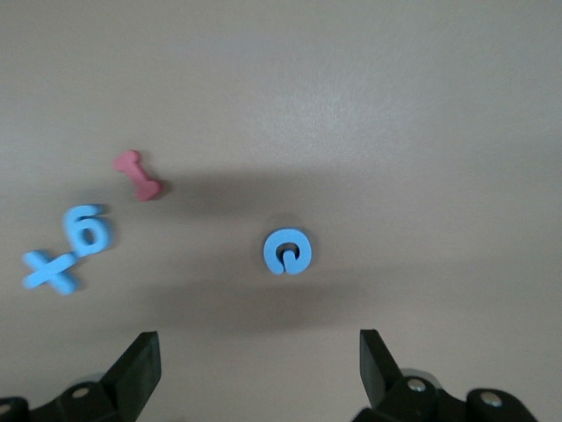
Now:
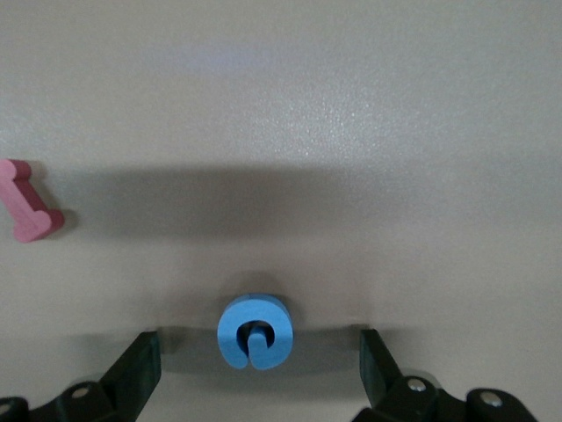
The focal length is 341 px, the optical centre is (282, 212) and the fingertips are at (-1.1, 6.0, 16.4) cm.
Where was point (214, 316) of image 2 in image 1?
[260, 242]
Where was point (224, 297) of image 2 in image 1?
[266, 230]
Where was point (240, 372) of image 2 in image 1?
[278, 278]
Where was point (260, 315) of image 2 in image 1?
[291, 238]
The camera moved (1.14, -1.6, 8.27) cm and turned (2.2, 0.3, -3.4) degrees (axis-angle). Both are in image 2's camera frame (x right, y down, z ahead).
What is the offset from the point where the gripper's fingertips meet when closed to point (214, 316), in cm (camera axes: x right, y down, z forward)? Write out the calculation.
Same point in image 1: (260, 242)
Lens distortion: small
Without the rotation = (260, 242) rotated by (-2.2, -0.3, 3.4) degrees = (256, 254)
Shift in y = 254 - 316 = -62 px
Pixels from centre = 254 - 212 = 42 px
Depth = (focal length × move down - pixels from centre × move ahead) / shift = (341 × (-1.6) - 42 × 8.27) / (-62) = (-545.6 - 347.34) / (-62) = -892.94 / (-62) = 14.4 cm
Right of the camera = (x - centre x) × depth / focal length = (214 - 282) × 14.4 / 341 = -2.9 cm
Down from the camera = (y - centre y) × depth / focal length = (316 - 212) × 14.4 / 341 = 4.4 cm
Offset = (right, down, depth) - fingertips = (-2.9, 4.4, 14.4) - (-1.1, 6.0, 16.4) = (-1.8, -1.6, -2.0) cm
If I closed now, would that point be between the fingertips? no
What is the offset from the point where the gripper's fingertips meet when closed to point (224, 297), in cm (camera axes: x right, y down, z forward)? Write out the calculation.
Same point in image 1: (266, 230)
Lens distortion: small
Without the rotation = (266, 230) rotated by (-2.2, -0.3, 3.4) degrees = (263, 242)
Shift in y = 242 - 297 = -55 px
Pixels from centre = 242 - 212 = 30 px
Depth = (focal length × move down - pixels from centre × move ahead) / shift = (341 × (-1.6) - 30 × 8.27) / (-55) = (-545.6 - 248.1) / (-55) = -793.7 / (-55) = 14.4 cm
Right of the camera = (x - centre x) × depth / focal length = (224 - 282) × 14.4 / 341 = -2.4 cm
Down from the camera = (y - centre y) × depth / focal length = (297 - 212) × 14.4 / 341 = 3.6 cm
Offset = (right, down, depth) - fingertips = (-2.4, 3.6, 14.4) - (-1.1, 6.0, 16.4) = (-1.3, -2.4, -2.0) cm
If I closed now, would that point be between the fingertips? no
